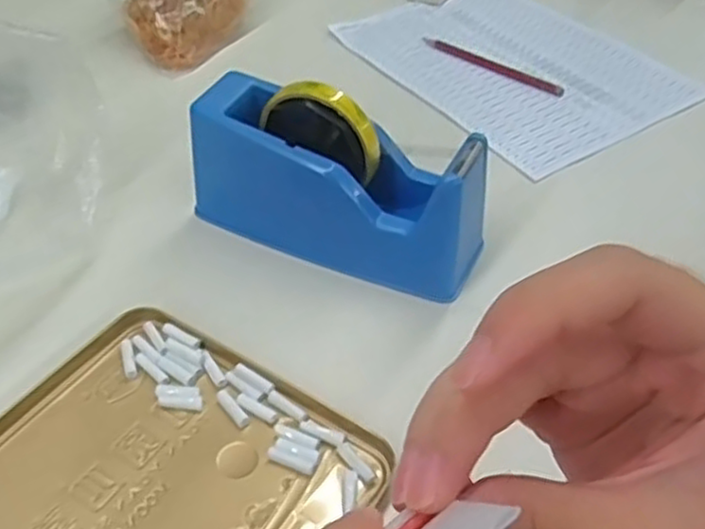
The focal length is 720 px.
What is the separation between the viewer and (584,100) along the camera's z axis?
2.140 feet

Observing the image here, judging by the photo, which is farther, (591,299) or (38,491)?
(38,491)

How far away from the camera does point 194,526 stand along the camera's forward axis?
363mm

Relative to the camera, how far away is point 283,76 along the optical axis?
754mm

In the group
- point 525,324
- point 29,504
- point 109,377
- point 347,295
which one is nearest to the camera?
point 525,324

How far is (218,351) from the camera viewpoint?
437mm

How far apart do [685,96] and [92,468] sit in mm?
566

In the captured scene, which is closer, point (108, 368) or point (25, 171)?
point (108, 368)

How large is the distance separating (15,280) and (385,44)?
1.410 ft

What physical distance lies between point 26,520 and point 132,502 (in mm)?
55

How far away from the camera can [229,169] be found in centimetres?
50.2

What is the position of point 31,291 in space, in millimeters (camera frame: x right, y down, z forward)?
(-221, 19, 485)

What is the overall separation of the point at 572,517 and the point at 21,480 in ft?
1.06

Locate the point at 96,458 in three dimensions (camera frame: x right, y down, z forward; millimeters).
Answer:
(-143, 109, 392)

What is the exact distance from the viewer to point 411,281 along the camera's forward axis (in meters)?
0.48

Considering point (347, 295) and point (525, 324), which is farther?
point (347, 295)

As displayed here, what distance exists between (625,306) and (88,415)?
13.65 inches

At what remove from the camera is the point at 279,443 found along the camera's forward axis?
1.294 ft

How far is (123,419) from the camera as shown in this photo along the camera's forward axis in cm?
41.0

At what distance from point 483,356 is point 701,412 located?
6.0 cm

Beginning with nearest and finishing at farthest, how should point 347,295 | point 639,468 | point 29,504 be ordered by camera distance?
1. point 639,468
2. point 29,504
3. point 347,295

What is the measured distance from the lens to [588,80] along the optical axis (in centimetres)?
67.9

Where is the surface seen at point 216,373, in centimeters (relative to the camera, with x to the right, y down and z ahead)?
(-8.3, 6.6, 43.0)
